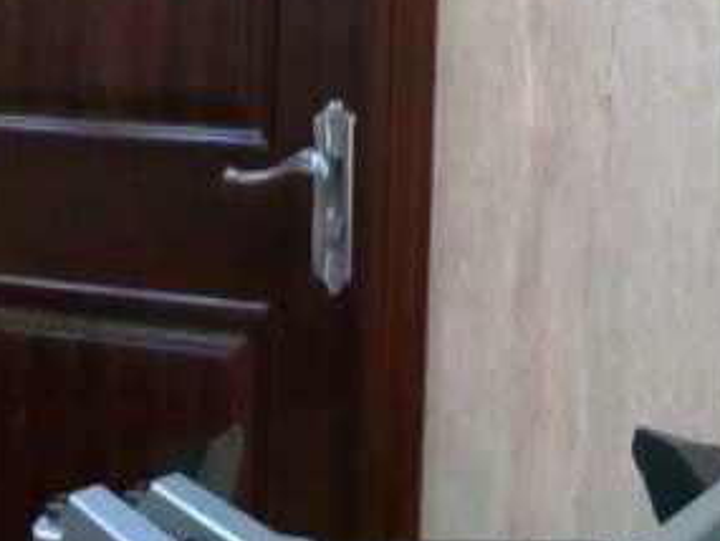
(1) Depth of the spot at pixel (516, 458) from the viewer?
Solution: The depth at the spot at pixel (516, 458) is 0.745 m.
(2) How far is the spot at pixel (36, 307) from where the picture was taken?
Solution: From where the picture was taken, the spot at pixel (36, 307) is about 0.950 m away.
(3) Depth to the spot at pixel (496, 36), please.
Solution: In this image, the depth of the spot at pixel (496, 36) is roughly 0.709 m.
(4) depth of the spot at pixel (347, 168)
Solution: From the lens, the spot at pixel (347, 168) is about 0.841 m away.
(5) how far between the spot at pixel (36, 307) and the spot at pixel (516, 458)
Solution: Measured point to point, the spot at pixel (36, 307) and the spot at pixel (516, 458) are 0.555 m apart.
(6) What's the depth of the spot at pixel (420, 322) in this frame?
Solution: The range from the camera to the spot at pixel (420, 322) is 0.729 m.
